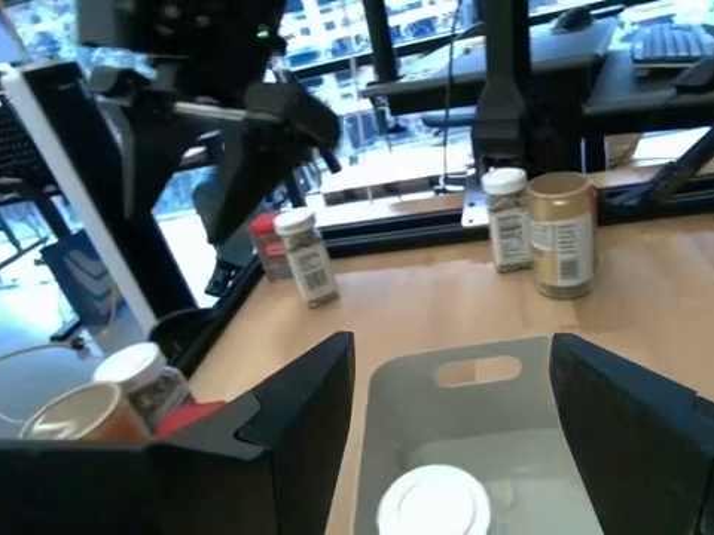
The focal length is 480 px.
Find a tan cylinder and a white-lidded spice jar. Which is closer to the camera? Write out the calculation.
Tan cylinder: at (561, 208), depth ≈ 42.4 cm
White-lidded spice jar: at (505, 180), depth ≈ 48.8 cm
Comparison: 42.4 < 48.8
Answer: tan cylinder
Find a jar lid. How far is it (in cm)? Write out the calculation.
Location: (436, 503)
Edges: (381, 500), (487, 500)
Span in the image = 487 - 381 = 106 px
Physical span ≈ 4.3 cm
Distance from the camera = focal length × physical span / span in the image = 480 × 4.3 / 106 = 19.5 cm
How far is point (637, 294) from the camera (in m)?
0.455
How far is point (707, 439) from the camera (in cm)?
6.1
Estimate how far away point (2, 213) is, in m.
3.397
